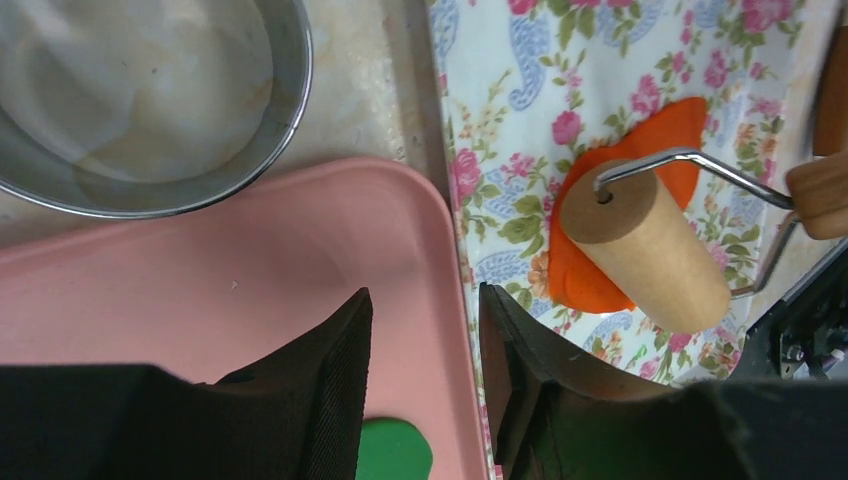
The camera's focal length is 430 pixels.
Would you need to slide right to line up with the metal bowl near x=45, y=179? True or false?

false

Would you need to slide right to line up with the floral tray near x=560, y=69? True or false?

true

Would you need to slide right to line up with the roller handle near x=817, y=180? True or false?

true

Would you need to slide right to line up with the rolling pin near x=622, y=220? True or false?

true

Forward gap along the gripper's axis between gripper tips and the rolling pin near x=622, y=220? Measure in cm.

2.9 cm

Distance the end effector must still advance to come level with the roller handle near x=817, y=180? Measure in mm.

31 mm

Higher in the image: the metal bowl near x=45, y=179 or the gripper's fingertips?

the metal bowl near x=45, y=179

